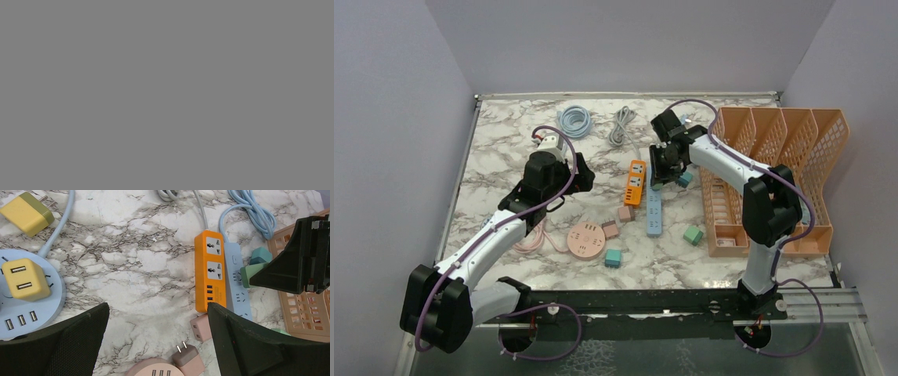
What lateral offset separates the round blue power strip at (27, 310) from the gripper's fingertips? Roughly is fine.

About 16 centimetres to the left.

gripper pushed 5 centimetres where it points... still short of the round blue power strip at (27, 310)? True or false?

false

